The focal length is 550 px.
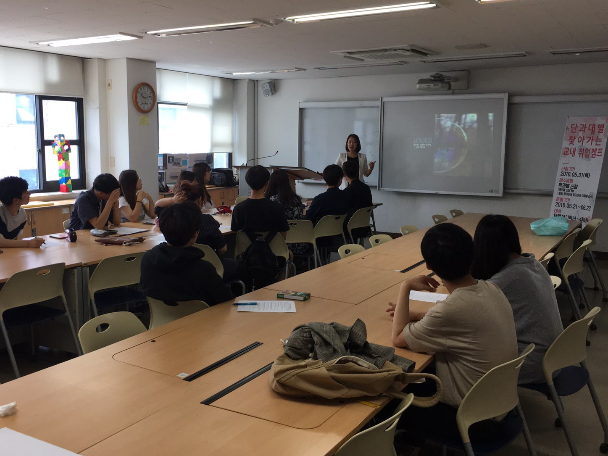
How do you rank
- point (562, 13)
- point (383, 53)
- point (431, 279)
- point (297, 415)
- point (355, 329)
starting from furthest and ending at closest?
point (383, 53)
point (562, 13)
point (431, 279)
point (355, 329)
point (297, 415)

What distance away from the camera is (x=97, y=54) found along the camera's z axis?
22.5 ft

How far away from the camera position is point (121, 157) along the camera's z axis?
743 cm

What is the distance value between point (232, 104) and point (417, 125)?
3.43m

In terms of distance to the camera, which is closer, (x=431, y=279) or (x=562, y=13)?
(x=431, y=279)

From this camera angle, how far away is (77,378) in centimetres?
195

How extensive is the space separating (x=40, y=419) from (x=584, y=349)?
2.34 meters

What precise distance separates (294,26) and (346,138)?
4369 millimetres

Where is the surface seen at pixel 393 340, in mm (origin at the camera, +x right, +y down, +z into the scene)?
(372, 468, 2338)

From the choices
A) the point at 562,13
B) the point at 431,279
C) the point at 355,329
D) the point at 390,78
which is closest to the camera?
the point at 355,329

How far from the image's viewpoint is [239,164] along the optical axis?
10108 mm

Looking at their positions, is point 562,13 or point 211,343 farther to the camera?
point 562,13

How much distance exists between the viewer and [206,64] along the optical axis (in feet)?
25.3

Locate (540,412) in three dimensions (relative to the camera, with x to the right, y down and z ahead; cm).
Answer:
(143, 111, 343)

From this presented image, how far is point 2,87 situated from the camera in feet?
20.9

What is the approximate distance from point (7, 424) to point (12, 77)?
6014 mm

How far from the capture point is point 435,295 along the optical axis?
10.3 feet

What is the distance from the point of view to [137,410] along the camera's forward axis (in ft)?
5.68

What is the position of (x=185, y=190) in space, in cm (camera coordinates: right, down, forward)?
(-99, -32, 458)

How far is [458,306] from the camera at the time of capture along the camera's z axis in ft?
6.89

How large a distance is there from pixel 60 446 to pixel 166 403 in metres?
0.35

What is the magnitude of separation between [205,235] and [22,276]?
1206mm

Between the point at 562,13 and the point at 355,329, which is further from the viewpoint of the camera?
the point at 562,13
